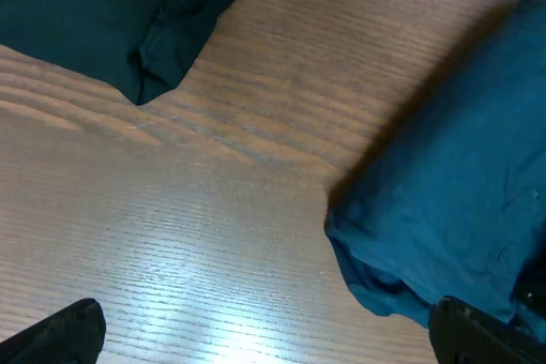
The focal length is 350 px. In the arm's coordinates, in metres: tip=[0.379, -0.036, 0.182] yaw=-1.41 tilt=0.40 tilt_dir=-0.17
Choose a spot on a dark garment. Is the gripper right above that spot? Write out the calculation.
Dark garment: at (84, 38)
Spot straight below the gripper: (233, 215)
Offset right in the picture ≈ -0.098 m
Offset up in the picture ≈ 0.119 m
Picture right, in the arm's axes = (cos(yaw), sin(yaw)) = (cos(-1.41), sin(-1.41)) = (0.160, -0.987)
Picture up, in the arm's axes = (-sin(yaw), cos(yaw)) = (0.987, 0.160)
Move = offset right × picture right + offset up × picture up = -0.098 × (0.160, -0.987) + 0.119 × (0.987, 0.160) = (0.102, 0.116) m
New position = tip + move = (0.379, -0.036) + (0.102, 0.116) = (0.481, 0.080) m
Distance to move = √(0.102² + 0.116²) = 0.154 m
Lined up (within 0.02 m)? 0.154 ≥ 0.02, so no
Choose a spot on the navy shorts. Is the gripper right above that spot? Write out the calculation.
Navy shorts: at (469, 183)
Spot straight below the gripper: (233, 215)
Offset right in the picture ≈ 0.190 m
Offset up in the picture ≈ 0.029 m
Picture right, in the arm's axes = (cos(yaw), sin(yaw)) = (cos(-1.41), sin(-1.41)) = (0.160, -0.987)
Picture up, in the arm's axes = (-sin(yaw), cos(yaw)) = (0.987, 0.160)
Move = offset right × picture right + offset up × picture up = 0.190 × (0.160, -0.987) + 0.029 × (0.987, 0.160) = (0.059, -0.183) m
New position = tip + move = (0.379, -0.036) + (0.059, -0.183) = (0.438, -0.219) m
Distance to move = √(0.059² + (-0.183)²) = 0.192 m
Lined up (within 0.02 m)? 0.192 ≥ 0.02, so no
